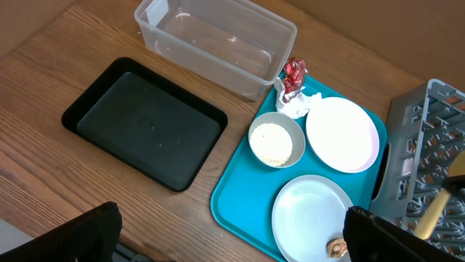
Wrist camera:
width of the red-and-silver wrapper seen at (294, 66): 47mm
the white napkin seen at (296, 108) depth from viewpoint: 537mm
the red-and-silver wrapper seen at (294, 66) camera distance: 554mm
